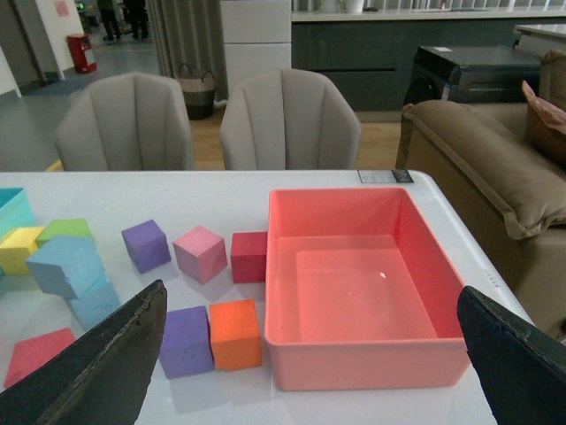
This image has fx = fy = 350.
- Do I correct left or right to get aligned with the stacked blue blocks near [66, 264]? Return JSON.
- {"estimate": "left"}
- Looking down the gripper's axis, how far ahead of the tips is the stacked blue blocks near [66, 264], in cm? Roughly is fine. Return JSON.
- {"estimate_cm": 27}
